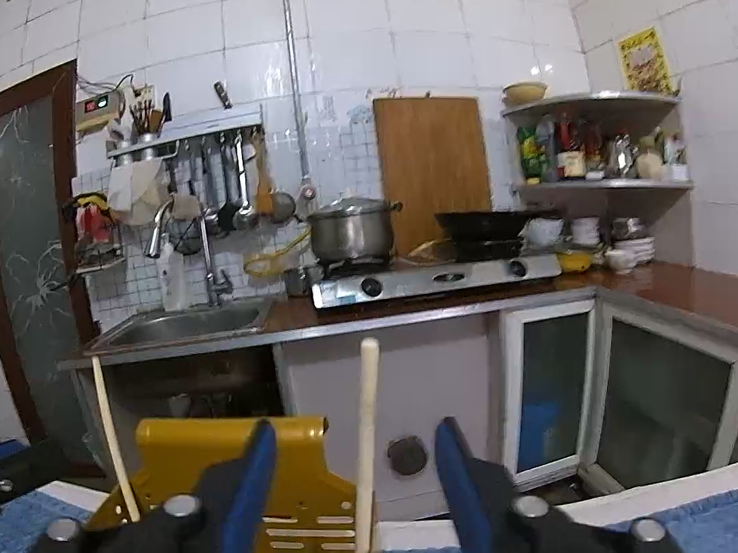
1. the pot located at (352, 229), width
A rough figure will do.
229 mm
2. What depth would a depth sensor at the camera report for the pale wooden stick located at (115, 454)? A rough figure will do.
195 mm
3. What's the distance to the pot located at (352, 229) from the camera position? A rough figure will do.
1127 mm
